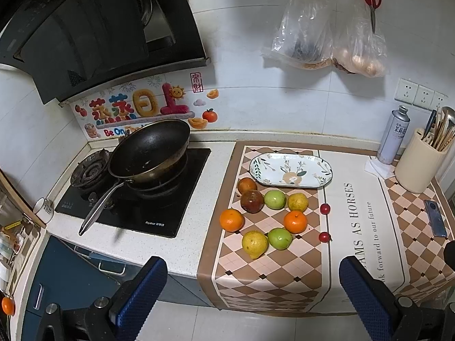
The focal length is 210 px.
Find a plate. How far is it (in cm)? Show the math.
Location: (271, 168)
Endpoints: (249, 167), (332, 173)
Size in pixels = √((332 - 249)² + (173 - 167)²) = 83 px
Real size ≈ 28.0 cm
Depth = focal length × real size / size in pixels = 210 × 28.0 / 83 = 70.8 cm
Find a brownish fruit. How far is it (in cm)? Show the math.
Location: (252, 200)
Endpoints: (240, 201), (263, 201)
Size in pixels = 263 - 240 = 23 px
Real size ≈ 6.6 cm
Depth = focal length × real size / size in pixels = 210 × 6.6 / 23 = 60.3 cm
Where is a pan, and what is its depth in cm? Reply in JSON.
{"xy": [155, 147], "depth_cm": 72.3}
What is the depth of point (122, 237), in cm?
55.9
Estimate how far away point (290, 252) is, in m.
0.52
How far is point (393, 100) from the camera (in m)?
0.59
